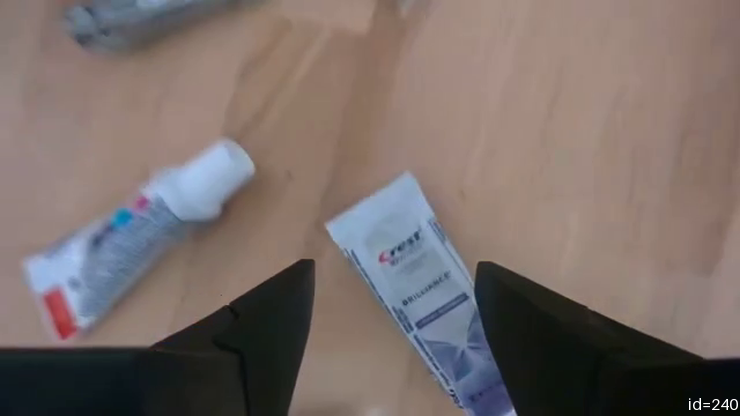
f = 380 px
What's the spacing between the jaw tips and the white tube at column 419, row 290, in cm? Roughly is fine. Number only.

2

